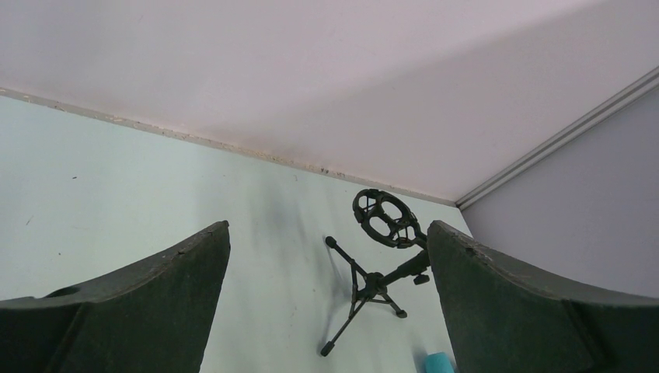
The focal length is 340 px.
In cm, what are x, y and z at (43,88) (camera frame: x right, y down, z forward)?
(-38.7, -13.3, 44.5)

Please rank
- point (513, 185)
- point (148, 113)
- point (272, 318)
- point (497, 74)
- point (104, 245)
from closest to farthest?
point (104, 245)
point (272, 318)
point (148, 113)
point (497, 74)
point (513, 185)

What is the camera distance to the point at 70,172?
1.351 ft

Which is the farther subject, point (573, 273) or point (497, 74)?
point (573, 273)

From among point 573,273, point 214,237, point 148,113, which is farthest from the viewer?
point 573,273

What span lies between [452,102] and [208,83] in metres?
0.45

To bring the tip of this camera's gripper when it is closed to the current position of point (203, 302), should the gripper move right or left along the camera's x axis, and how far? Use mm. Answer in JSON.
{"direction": "left", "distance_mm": 44}

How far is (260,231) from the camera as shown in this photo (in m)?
0.53

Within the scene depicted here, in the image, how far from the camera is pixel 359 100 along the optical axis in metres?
0.59

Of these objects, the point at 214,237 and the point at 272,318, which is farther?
the point at 272,318

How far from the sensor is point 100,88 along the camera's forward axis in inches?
18.33

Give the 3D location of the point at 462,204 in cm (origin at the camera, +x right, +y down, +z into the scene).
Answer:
(40.3, 5.5, 103.0)

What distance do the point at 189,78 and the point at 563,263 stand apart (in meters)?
0.91

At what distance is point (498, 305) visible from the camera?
0.09 meters

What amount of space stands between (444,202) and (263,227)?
64.3 centimetres

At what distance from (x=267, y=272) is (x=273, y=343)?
100 mm

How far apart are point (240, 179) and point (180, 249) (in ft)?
1.56

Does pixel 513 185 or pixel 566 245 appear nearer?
pixel 566 245

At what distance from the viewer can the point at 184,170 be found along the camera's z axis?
512mm

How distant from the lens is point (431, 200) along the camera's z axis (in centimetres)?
96.0

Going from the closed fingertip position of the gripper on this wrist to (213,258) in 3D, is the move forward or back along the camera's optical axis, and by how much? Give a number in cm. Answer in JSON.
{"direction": "back", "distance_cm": 2.2}

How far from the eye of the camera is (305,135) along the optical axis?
64.0 centimetres

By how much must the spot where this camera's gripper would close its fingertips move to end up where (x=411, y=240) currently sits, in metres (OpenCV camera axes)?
(0.105, 0.051, 0.285)

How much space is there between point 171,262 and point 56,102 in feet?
1.70

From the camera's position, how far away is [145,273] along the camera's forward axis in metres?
0.09

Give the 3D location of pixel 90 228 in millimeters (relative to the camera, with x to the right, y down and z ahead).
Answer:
(-283, 49, 388)

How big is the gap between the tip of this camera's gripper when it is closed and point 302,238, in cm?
43.3
